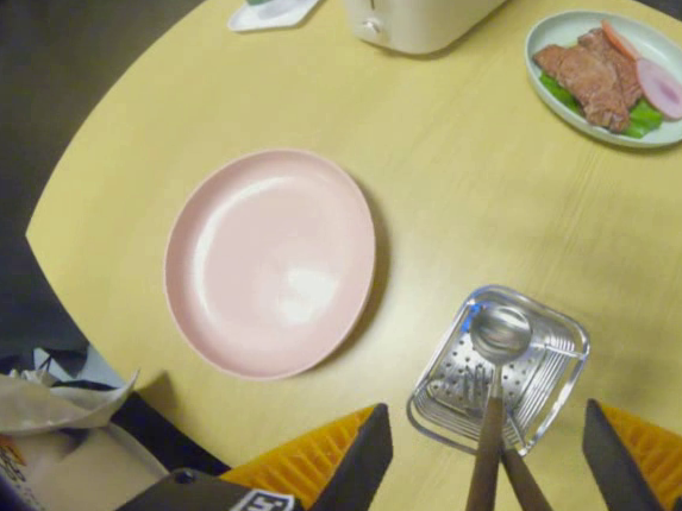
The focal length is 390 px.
Q: Check: the pink plate at x=270, y=260 nearer than 15cm to camera?
A: no
Q: what is distance of the surface at x=270, y=229 to the camera
[centimeters]
A: approximately 34.2cm
Q: For this image, determine the depth of the surface at x=438, y=40. [centimeters]
A: approximately 31.3cm
Q: What is the distance between the camera and the surface at x=273, y=83 (centimeters)?
A: approximately 39.6cm
